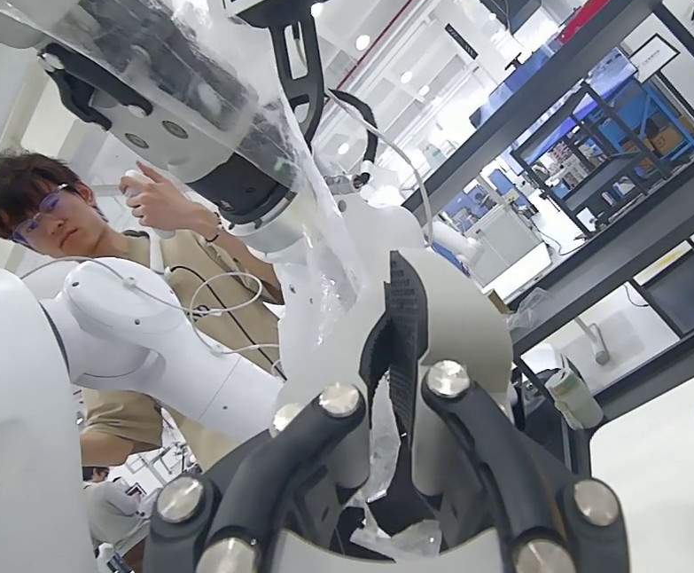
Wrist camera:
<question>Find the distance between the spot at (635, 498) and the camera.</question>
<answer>~453 millimeters</answer>
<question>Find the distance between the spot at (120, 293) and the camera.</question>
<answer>~469 millimeters</answer>
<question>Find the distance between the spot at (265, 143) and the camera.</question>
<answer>~211 millimeters</answer>
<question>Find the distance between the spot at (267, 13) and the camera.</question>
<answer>~243 millimeters</answer>
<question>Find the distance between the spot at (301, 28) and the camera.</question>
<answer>~251 millimeters</answer>
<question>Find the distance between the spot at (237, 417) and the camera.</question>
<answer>~497 millimeters</answer>
